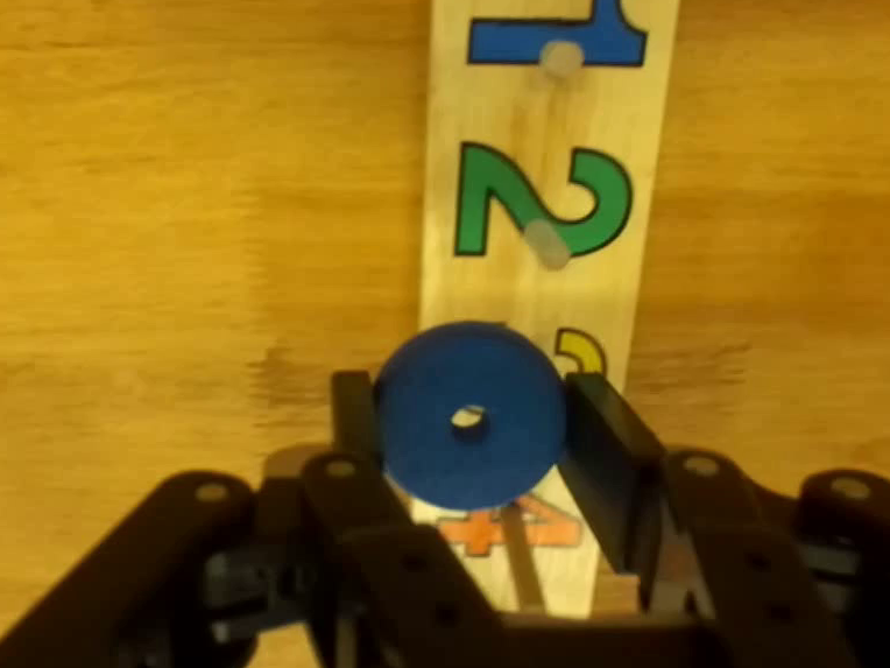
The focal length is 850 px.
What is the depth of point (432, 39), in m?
0.204
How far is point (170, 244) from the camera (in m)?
0.227
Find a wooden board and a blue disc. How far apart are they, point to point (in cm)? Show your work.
Wooden board: pixel (510, 289), depth ≈ 22.6 cm
Blue disc: pixel (435, 413), depth ≈ 16.9 cm
Difference across the image ≈ 3.9 cm
Depth difference = 22.6 - 16.9 = 5.7 cm
Distance = √(difference across the image² + depth difference²) = √(3.9² + 5.7²) = 6.9 cm
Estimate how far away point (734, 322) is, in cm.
22.8
